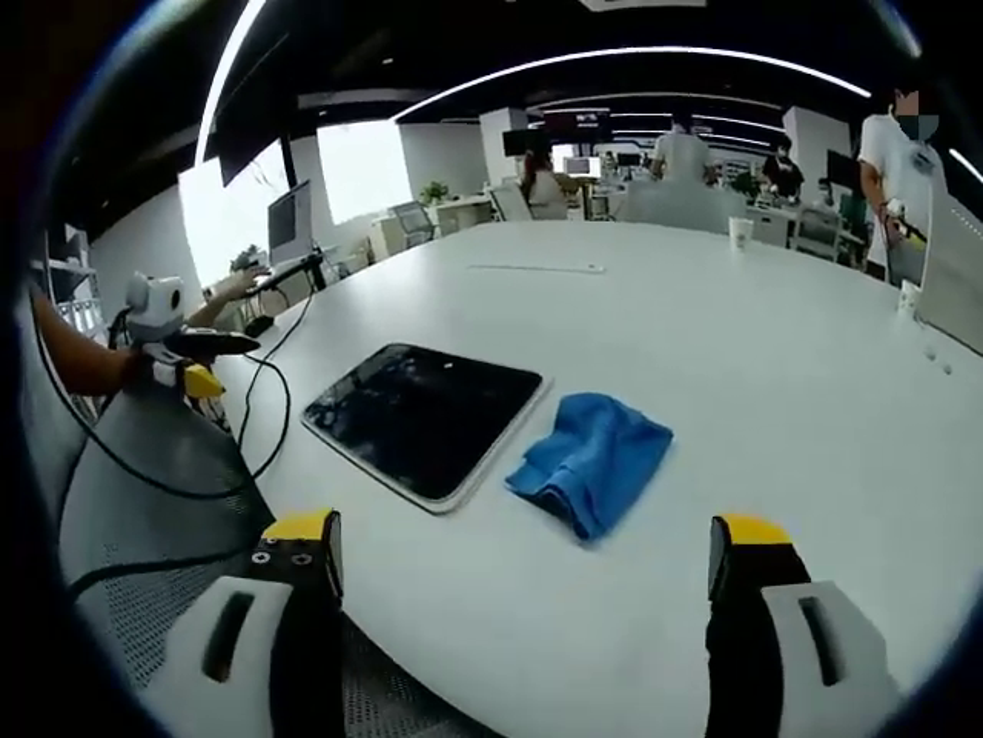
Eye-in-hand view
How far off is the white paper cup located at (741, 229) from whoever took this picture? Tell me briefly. Close to 622mm.
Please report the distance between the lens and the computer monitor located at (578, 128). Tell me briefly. I'd estimate 2240mm.
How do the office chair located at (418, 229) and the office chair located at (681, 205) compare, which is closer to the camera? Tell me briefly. The office chair located at (681, 205) sits closer.
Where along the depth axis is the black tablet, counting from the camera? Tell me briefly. Depth: 271mm.
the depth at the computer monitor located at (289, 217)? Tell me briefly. The computer monitor located at (289, 217) sits about 799mm away.
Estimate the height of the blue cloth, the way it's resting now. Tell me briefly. It stands 25mm high.
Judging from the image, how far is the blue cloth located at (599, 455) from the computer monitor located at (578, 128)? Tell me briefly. 3090mm
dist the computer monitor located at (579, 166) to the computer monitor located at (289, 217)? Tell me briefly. Close to 2580mm.
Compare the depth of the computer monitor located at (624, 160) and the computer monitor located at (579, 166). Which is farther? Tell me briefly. The computer monitor located at (624, 160) is deeper.
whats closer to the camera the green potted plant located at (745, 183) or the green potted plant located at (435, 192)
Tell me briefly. The green potted plant located at (745, 183), by the look of it.
